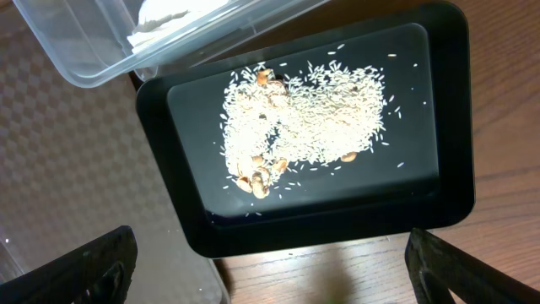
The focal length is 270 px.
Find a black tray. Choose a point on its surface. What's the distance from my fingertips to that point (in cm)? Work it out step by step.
Where the fingertips would meet: at (266, 251), depth ≈ 9.5 cm
Black tray: at (380, 198), depth ≈ 28.5 cm
Ahead = object depth - fingertip depth = 28.5 - 9.5 = 19.0 cm
Right of the fingertips ≈ 11.8 cm
Down from the fingertips ≈ 1.5 cm
Distance = sqrt(ahead^2 + right^2 + down^2) = sqrt(19.0^2 + 11.8^2 + 1.5^2) = 22.4 cm
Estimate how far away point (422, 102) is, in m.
0.249
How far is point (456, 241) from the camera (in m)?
0.292
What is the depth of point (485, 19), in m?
0.226
